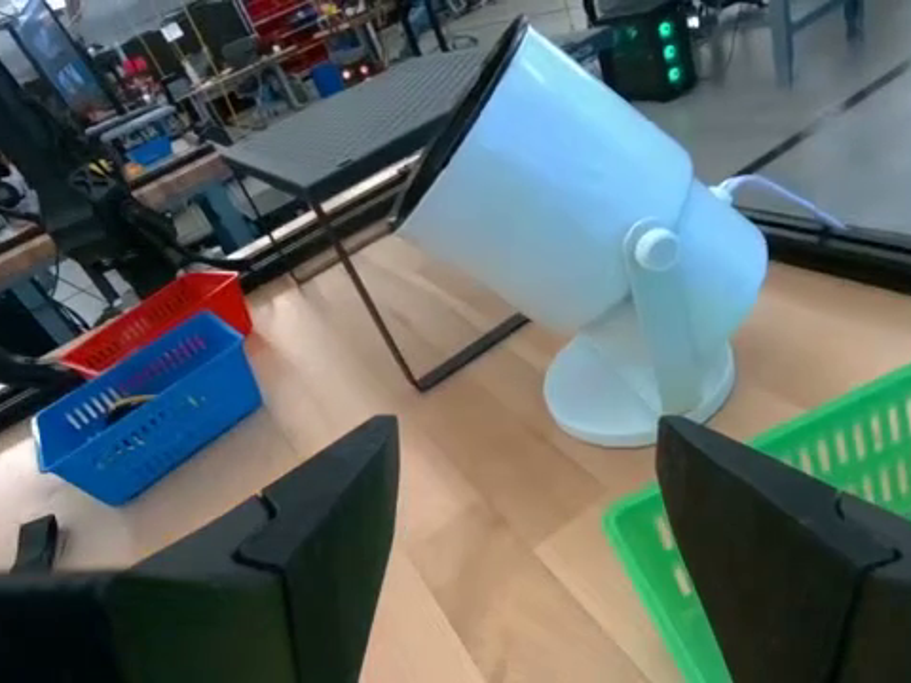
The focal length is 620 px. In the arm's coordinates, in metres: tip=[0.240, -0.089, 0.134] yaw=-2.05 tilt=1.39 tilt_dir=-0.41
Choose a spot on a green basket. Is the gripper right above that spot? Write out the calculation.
Green basket: pixel (900, 473)
Spot straight below the gripper: below the image
Offset right in the image ~ 0.104 m
Offset up in the image ~ 0.083 m
Image right, in the arm's axes = (cos(yaw), sin(yaw)) = (cos(-2.05), sin(-2.05)) = (-0.461, -0.887)
Image up, in the arm's axes = (-sin(yaw), cos(yaw)) = (0.887, -0.461)
Move = offset right * image right + offset up * image up = 0.104 * (-0.461, -0.887) + 0.083 * (0.887, -0.461) = (0.026, -0.131) m
New position = tip + move = (0.240, -0.089) + (0.026, -0.131) = (0.266, -0.220) m
Distance to move = sqrt(0.026**2 + (-0.131)**2) = 0.134 m
Lined up (within 0.02 m)? 0.134 >= 0.02, so no
